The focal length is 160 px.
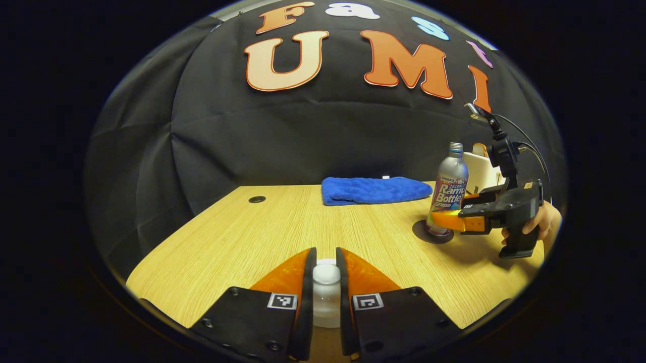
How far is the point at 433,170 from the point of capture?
55.7cm

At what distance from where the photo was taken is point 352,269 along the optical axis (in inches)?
3.99

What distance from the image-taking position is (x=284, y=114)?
49.5cm

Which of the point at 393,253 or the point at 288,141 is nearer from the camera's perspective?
the point at 393,253

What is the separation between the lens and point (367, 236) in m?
0.294

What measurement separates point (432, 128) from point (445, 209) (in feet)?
1.373

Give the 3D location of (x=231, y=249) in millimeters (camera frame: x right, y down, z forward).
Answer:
(-173, 138, 248)

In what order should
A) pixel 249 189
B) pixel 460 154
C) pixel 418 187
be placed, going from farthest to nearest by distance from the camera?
pixel 249 189 > pixel 418 187 > pixel 460 154

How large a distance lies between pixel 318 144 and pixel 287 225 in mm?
332

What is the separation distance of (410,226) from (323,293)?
11.61 inches

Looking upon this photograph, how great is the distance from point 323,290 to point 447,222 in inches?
9.71

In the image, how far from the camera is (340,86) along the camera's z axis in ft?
1.440

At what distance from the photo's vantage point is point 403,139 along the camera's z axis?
50.2 cm

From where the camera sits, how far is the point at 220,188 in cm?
58.2

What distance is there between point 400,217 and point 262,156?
500mm

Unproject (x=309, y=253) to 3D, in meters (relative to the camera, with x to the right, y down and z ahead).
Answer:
(-0.012, 0.065, 0.125)

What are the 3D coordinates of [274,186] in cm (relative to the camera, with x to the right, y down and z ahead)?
(-19.0, 0.5, 60.6)

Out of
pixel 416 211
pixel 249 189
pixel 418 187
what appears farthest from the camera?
pixel 249 189

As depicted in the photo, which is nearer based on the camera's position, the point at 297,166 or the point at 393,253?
the point at 393,253

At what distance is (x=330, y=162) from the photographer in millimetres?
571

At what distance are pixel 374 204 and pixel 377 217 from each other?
72mm

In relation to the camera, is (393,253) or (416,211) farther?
(416,211)

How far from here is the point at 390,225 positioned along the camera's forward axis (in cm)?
32.3
